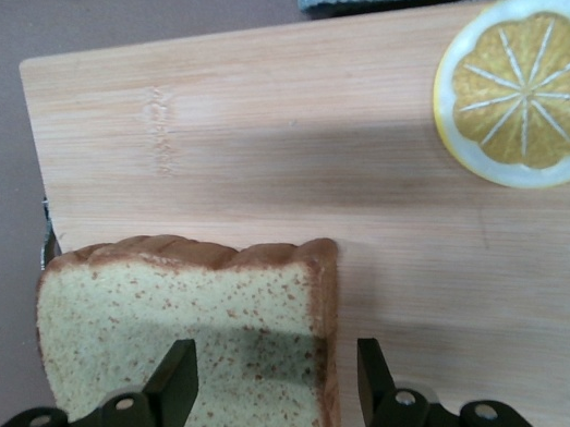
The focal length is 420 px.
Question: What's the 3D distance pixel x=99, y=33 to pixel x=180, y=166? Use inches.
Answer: 2.8 inches.

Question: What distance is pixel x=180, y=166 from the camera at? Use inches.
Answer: 6.9 inches.

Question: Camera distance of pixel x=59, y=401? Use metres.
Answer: 0.214 metres.

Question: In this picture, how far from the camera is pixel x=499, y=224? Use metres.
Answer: 0.140 metres.

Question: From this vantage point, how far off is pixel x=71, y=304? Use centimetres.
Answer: 19.3 centimetres.

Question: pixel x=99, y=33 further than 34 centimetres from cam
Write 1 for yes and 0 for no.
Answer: 0

